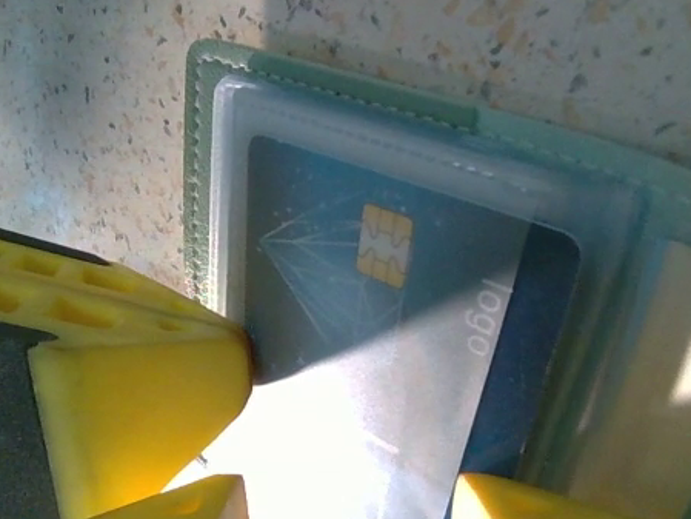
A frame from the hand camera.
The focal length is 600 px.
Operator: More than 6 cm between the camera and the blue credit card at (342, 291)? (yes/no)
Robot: yes
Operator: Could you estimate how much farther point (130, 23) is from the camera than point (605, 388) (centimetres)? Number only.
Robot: 5.9
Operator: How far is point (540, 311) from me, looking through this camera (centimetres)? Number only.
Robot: 7.9
